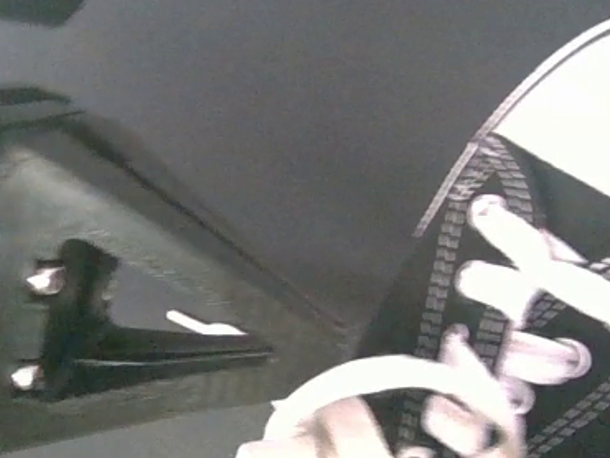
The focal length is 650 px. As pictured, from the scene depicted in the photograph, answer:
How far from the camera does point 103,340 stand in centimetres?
15.5

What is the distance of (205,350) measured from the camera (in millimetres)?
149

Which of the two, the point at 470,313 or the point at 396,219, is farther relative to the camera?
the point at 396,219

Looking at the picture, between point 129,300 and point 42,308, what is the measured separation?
13.2 cm

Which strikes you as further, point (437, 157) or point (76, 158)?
point (437, 157)

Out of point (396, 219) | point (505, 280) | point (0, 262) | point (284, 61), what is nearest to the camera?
point (0, 262)

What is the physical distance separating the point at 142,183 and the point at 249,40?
146 mm

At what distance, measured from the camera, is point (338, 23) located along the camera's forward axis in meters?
0.254

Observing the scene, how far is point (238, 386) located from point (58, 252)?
0.154ft

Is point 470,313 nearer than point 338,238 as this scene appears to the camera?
Yes

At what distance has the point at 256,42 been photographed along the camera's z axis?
0.270 meters

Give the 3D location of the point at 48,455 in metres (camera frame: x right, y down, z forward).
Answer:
(-0.098, 0.087, 0.245)

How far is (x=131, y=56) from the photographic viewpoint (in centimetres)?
30.3

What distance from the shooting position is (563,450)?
143mm

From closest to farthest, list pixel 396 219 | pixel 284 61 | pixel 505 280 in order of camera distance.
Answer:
pixel 505 280 < pixel 396 219 < pixel 284 61

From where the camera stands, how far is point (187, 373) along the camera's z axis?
13.8cm

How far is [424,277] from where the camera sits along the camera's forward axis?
167 millimetres

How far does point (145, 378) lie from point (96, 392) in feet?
0.034

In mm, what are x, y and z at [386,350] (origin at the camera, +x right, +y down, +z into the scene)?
(22, 32, 167)

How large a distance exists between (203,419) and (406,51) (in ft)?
0.485

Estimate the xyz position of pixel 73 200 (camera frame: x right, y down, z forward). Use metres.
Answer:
(-0.042, -0.005, 0.119)

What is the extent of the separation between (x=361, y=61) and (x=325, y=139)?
32 mm

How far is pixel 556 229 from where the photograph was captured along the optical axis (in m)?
0.151
